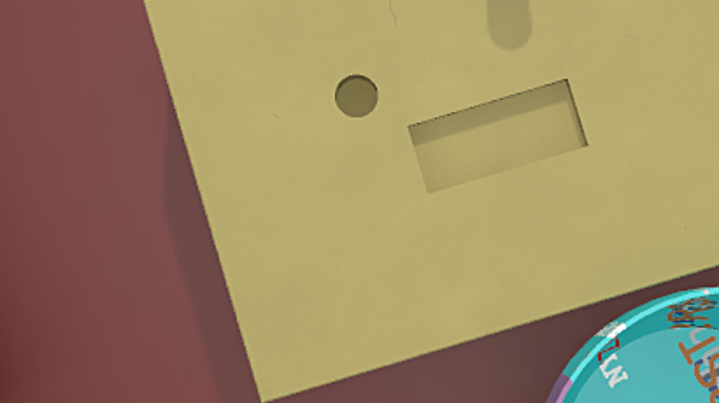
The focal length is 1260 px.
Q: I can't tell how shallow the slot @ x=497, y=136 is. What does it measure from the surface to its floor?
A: 0.5 cm
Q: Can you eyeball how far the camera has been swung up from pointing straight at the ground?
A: 2 deg
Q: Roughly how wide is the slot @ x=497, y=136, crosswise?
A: 2.1 cm
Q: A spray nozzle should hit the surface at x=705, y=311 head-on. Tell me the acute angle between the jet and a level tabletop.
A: 23 deg
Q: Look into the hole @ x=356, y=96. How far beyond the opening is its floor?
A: 1.1 cm
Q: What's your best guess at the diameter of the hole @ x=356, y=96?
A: 1.3 cm
